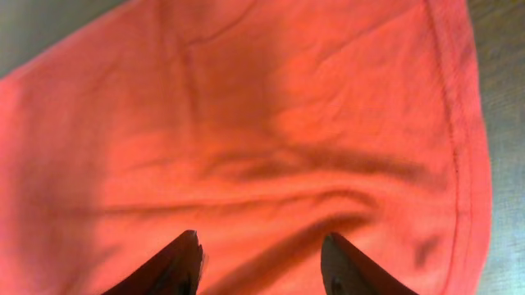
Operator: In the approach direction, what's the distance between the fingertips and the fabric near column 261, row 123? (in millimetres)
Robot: Approx. 83 mm.
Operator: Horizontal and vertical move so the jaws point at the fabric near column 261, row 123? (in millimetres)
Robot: Right 0 mm / up 16 mm.
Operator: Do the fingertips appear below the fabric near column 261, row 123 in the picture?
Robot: Yes.
